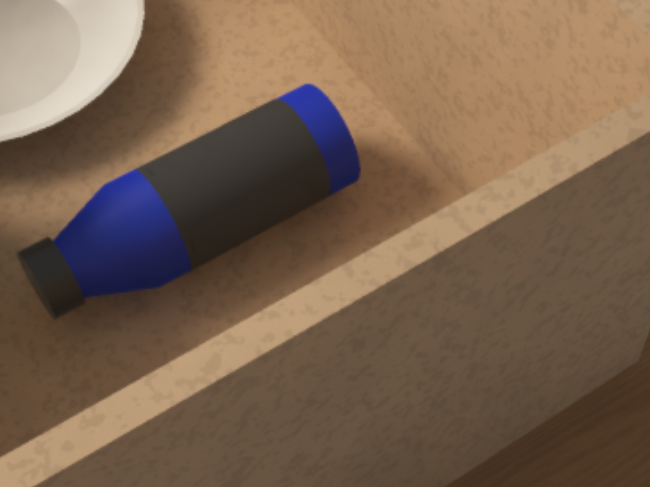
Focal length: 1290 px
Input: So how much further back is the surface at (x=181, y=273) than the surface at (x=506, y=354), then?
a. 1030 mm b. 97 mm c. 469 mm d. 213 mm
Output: b.
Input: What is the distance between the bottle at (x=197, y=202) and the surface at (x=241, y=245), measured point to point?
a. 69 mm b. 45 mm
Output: b.
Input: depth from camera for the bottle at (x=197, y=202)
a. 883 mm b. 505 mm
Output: b.
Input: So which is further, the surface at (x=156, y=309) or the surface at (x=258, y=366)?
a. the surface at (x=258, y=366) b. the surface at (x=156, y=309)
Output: b.
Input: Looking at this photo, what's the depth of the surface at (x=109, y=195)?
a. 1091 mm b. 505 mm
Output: b.
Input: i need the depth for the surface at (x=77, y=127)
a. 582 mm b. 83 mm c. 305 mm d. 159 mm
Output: a.
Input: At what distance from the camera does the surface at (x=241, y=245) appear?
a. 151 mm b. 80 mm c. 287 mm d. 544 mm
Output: d.
